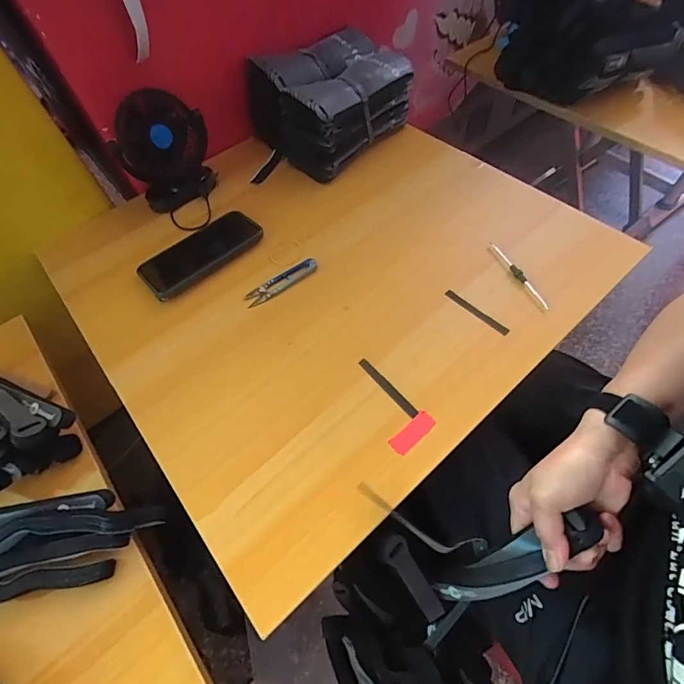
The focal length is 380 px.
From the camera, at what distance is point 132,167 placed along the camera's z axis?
0.534 m

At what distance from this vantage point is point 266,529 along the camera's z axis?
1.135 ft

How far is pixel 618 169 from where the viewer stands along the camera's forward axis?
124.6cm

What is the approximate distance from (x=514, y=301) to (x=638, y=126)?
2.023 feet

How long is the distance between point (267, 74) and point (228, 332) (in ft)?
1.304

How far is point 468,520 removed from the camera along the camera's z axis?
385 millimetres

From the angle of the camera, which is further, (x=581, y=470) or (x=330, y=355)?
(x=330, y=355)

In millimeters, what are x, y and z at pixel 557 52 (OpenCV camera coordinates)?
(383, -512, 677)

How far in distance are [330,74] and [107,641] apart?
77.9 cm

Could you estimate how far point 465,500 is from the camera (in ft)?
1.289

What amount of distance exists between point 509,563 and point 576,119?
2.611 ft

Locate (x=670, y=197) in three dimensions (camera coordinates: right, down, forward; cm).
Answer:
(103.0, -45.1, 119.7)

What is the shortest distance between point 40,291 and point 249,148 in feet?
1.323

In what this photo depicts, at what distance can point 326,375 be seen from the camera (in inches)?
16.46

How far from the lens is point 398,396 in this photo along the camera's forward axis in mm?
397

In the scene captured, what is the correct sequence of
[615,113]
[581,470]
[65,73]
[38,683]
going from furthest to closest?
[615,113], [65,73], [38,683], [581,470]

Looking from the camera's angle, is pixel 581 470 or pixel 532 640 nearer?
pixel 581 470

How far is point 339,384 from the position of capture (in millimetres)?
413

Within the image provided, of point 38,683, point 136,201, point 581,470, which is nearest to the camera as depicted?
point 581,470

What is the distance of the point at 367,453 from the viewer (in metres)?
0.369

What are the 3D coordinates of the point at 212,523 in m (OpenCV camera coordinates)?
(-0.119, 0.165, 0.348)

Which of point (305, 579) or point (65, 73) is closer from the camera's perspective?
point (305, 579)

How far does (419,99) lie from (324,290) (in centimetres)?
72.0
